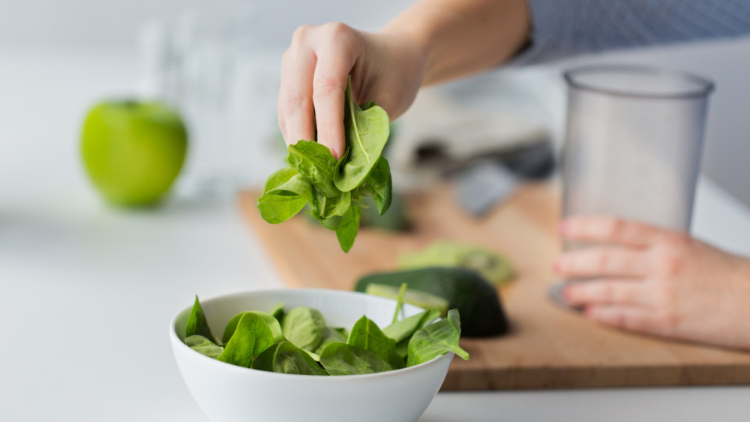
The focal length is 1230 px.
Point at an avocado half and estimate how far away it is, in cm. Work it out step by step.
Position in the image: (455, 292)
Edges: (366, 275), (507, 320)
Size in pixels = sqrt((507 - 366)^2 + (320 - 275)^2) = 148 px
Physical size: about 8.4 cm
Depth = focal length * physical size / size in pixels = 1230 * 8.4 / 148 = 69.8 cm
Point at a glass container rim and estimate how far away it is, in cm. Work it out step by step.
Position in the image: (639, 69)
Edges: (564, 76), (714, 87)
Size in pixels = sqrt((714 - 564)^2 + (87 - 76)^2) = 150 px
Physical size: about 9.4 cm
Depth = focal length * physical size / size in pixels = 1230 * 9.4 / 150 = 77.1 cm
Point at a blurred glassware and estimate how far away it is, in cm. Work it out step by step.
Position in the image: (633, 144)
Edges: (558, 298), (648, 67)
Size in pixels = sqrt((648 - 558)^2 + (298 - 67)^2) = 248 px
Physical size: about 15.3 cm
Depth = focal length * physical size / size in pixels = 1230 * 15.3 / 248 = 75.9 cm
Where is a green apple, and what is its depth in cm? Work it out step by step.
Position in the image: (133, 150)
Edges: (130, 101), (136, 205)
Size in pixels = sqrt((136 - 130)^2 + (205 - 101)^2) = 104 px
Physical size: about 7.6 cm
Depth = focal length * physical size / size in pixels = 1230 * 7.6 / 104 = 89.9 cm
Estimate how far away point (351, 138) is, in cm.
57.3
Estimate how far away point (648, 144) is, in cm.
74.8
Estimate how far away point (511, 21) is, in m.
0.747
